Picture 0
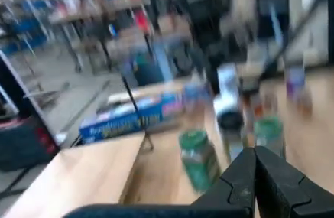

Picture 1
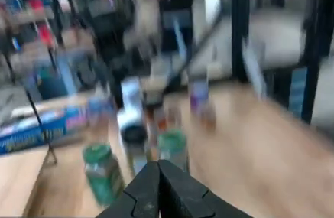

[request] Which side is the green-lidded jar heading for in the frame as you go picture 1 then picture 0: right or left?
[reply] Right.
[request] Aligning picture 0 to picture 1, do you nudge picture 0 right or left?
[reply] Left.
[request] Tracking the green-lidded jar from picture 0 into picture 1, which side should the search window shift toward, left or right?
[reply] Left.
